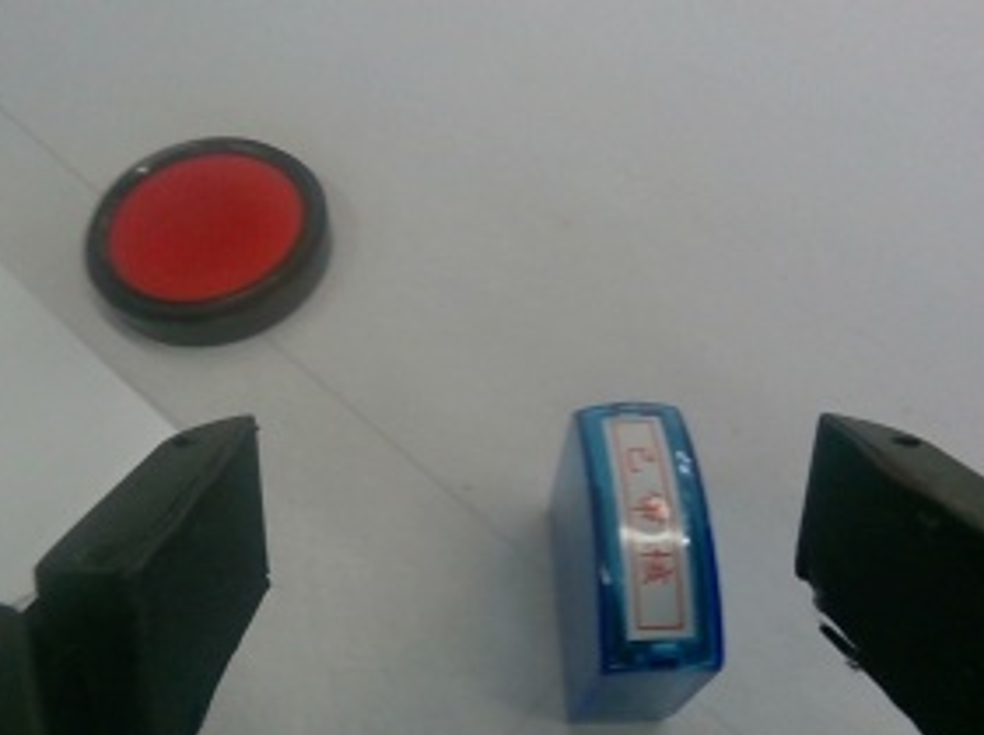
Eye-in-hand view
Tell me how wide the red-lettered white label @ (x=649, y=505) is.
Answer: 1.0 centimeters
